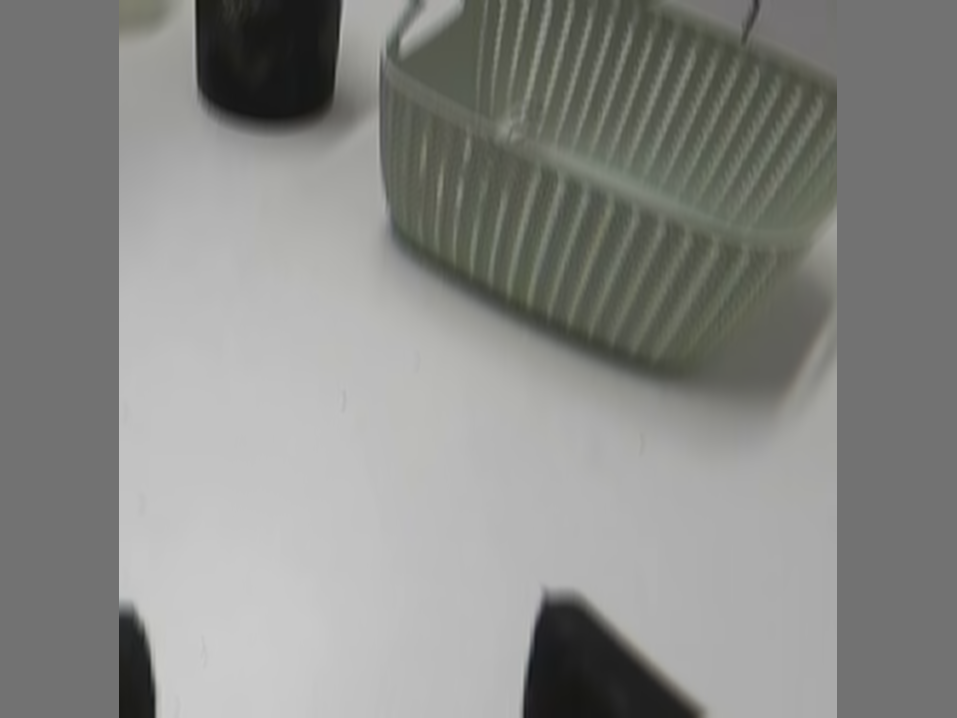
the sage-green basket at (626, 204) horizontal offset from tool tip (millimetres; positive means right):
114
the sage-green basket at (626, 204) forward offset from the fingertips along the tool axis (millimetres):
305
